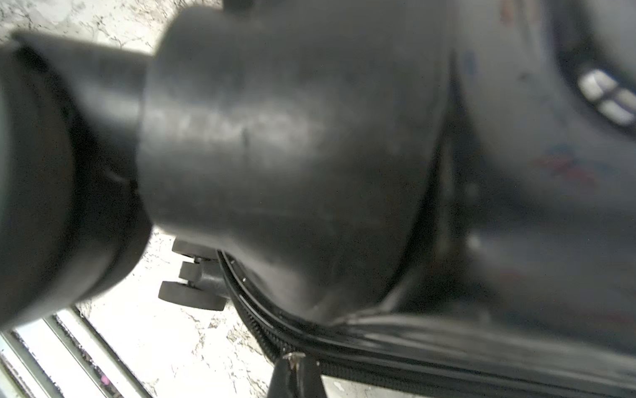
Question: Depth comparison between the point at 162,14 and the point at 257,353: which is farther?
Answer: the point at 162,14

Question: Say the depth of the point at 143,384. Give it in m.
Answer: 0.214m

Question: Please identify which of the point at 126,9 and the point at 80,367 is nearest the camera.
Answer: the point at 80,367

Question: Give me the direct distance from the point at 80,367 to the point at 257,353. Give it in m.
Answer: 0.151m

